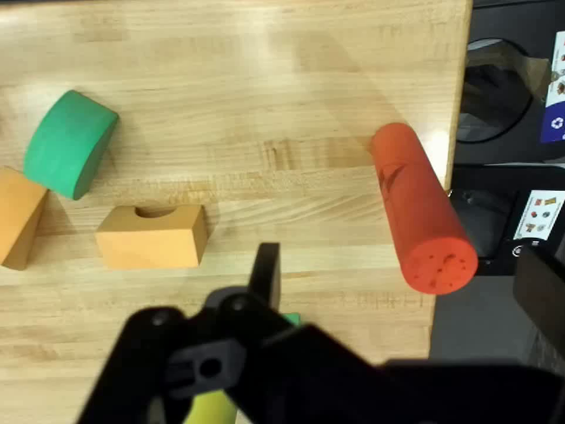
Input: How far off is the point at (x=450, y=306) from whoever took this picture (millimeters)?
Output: Looking through the camera, the point at (x=450, y=306) is about 1707 mm away.
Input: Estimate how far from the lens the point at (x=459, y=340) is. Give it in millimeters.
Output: The image puts the point at (x=459, y=340) at a depth of 1817 mm.
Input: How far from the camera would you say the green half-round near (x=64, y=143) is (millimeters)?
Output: The green half-round near (x=64, y=143) sits 310 mm from the camera.
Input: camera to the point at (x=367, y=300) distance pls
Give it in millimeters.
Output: The camera depth at the point at (x=367, y=300) is 415 mm.
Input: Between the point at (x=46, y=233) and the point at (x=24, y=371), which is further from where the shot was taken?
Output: Measured from the camera, the farther of the point at (x=24, y=371) and the point at (x=46, y=233) is the point at (x=24, y=371).
